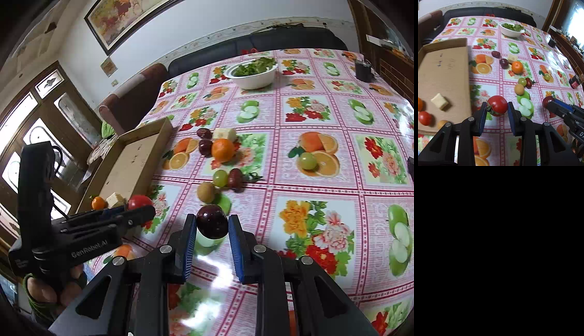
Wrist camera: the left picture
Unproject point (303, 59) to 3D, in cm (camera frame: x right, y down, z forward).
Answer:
(30.3, -39.0, 34.6)

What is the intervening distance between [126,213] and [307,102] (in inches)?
14.17

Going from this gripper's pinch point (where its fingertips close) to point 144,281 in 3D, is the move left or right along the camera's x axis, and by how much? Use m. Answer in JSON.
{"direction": "left", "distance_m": 0.030}

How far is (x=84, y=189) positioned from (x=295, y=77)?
3483mm

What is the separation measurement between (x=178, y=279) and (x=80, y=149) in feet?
11.272

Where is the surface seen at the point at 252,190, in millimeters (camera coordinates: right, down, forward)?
(52, 15, 199)

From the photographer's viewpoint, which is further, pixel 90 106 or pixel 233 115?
pixel 90 106

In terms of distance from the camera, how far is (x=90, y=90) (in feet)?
6.925

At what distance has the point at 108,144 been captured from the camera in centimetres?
192.9

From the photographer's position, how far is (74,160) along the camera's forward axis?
2.208 meters

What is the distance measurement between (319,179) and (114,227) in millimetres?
225

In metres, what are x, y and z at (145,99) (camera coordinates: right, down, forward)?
(-0.687, -0.817, 1.416)

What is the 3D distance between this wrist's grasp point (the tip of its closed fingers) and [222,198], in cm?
8.1

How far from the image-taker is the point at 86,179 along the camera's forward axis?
4.684 ft

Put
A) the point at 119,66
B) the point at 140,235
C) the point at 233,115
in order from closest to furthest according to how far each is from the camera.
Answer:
the point at 140,235, the point at 233,115, the point at 119,66

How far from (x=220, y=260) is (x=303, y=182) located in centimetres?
13.5

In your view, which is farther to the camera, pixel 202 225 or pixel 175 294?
pixel 175 294

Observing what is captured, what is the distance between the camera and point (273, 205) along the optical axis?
0.174 meters

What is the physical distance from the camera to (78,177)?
231.0 cm

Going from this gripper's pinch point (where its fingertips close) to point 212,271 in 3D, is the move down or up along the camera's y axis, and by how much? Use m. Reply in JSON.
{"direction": "down", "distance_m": 0.064}

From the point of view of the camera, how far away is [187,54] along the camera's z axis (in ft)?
4.665

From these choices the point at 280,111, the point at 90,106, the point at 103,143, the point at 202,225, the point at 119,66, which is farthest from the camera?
the point at 90,106

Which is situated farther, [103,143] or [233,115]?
[103,143]

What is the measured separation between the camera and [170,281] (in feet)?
0.219

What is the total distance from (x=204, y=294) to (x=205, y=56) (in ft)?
5.621

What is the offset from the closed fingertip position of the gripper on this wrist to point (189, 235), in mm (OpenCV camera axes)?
(-14, -1, -35)

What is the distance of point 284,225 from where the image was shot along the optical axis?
154mm
